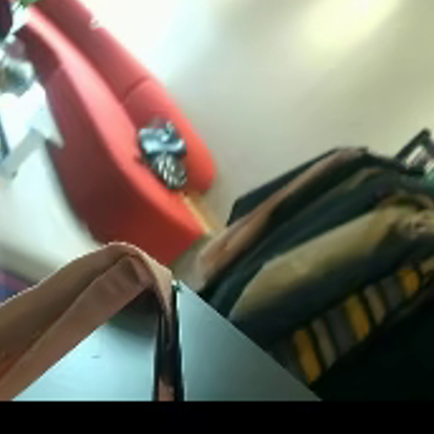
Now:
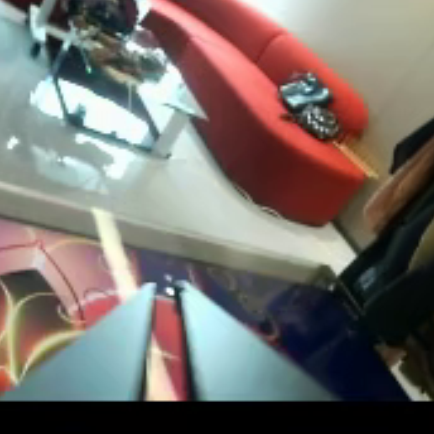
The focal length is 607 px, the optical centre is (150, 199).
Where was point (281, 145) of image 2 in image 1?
[126, 187]
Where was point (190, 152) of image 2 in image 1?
[38, 176]
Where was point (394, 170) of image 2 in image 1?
[230, 223]
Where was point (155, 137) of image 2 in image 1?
[4, 153]
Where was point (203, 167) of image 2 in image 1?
[47, 194]
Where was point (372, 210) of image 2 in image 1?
[205, 258]
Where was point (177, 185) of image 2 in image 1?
[19, 206]
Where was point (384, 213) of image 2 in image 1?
[215, 262]
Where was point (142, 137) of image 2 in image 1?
out of view
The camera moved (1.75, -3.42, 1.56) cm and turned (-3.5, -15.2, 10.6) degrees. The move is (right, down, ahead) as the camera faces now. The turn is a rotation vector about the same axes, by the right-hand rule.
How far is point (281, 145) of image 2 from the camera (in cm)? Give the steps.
In image 1: (126, 187)
Lens distortion: small
With the camera's turn undone = (126, 187) rotated by (3.5, 15.2, -10.6) degrees = (283, 139)
Shift in y = 139 - 145 = -6 px, too small to triangulate
Estimated depth ~ 284.0 cm
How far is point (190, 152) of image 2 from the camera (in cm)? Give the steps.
In image 1: (38, 176)
Lens distortion: small
With the camera's turn undone = (38, 176) rotated by (3.5, 15.2, -10.6) degrees = (194, 145)
Shift in y = 145 - 152 = -7 px, too small to triangulate
Estimated depth ~ 300.0 cm
